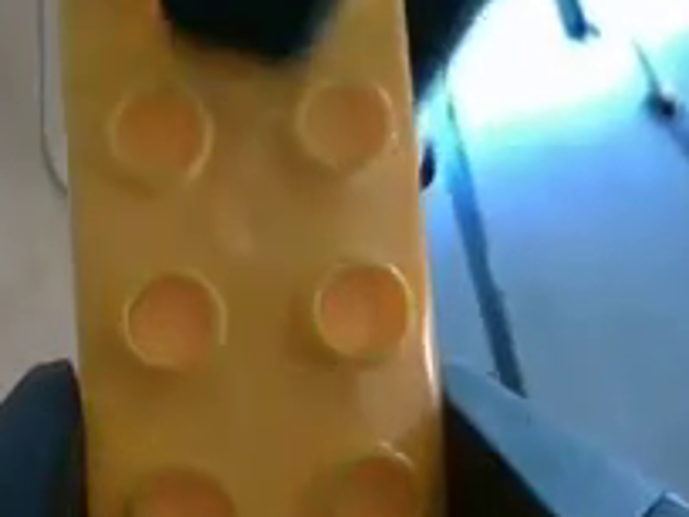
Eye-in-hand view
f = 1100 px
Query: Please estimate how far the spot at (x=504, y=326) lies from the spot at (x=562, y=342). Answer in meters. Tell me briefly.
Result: The spot at (x=562, y=342) lies at a distance from the spot at (x=504, y=326) of about 0.177 m.
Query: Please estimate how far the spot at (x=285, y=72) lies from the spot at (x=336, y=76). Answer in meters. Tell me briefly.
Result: The spot at (x=336, y=76) lies at a distance from the spot at (x=285, y=72) of about 0.004 m.
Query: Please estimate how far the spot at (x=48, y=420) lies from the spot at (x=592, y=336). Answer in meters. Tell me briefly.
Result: The spot at (x=592, y=336) lies at a distance from the spot at (x=48, y=420) of about 2.415 m.
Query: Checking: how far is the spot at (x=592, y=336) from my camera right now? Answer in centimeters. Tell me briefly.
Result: The depth of the spot at (x=592, y=336) is 244.1 cm.
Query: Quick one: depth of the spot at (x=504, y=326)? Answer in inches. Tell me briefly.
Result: From where the picture was taken, the spot at (x=504, y=326) is about 87.8 in away.
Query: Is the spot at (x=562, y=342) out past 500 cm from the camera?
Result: nope
